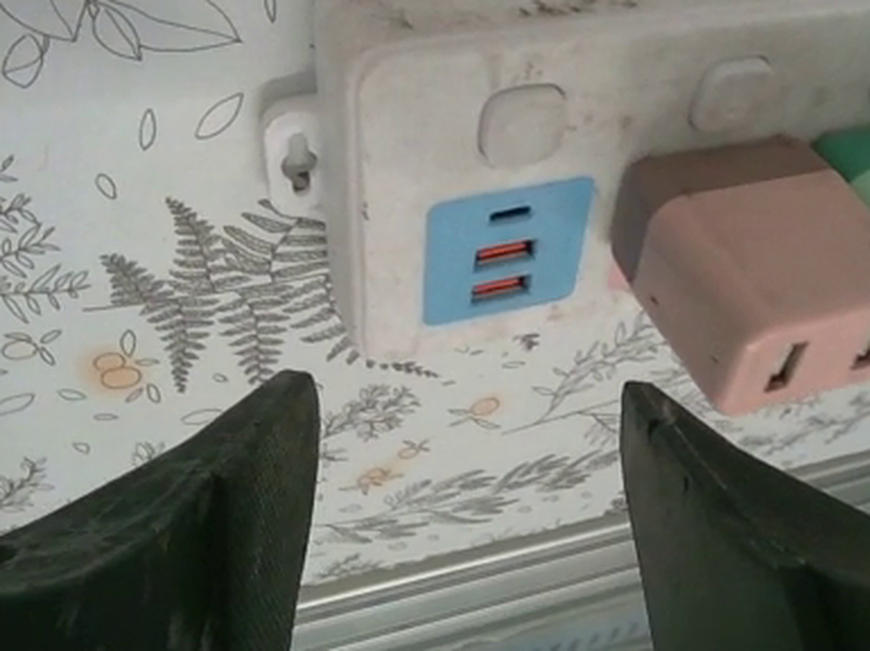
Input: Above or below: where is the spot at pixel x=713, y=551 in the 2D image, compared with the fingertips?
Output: Below
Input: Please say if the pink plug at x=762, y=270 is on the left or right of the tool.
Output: Right
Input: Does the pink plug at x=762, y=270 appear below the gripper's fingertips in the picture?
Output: No
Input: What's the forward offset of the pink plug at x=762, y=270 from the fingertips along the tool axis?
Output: Approximately 2.0cm
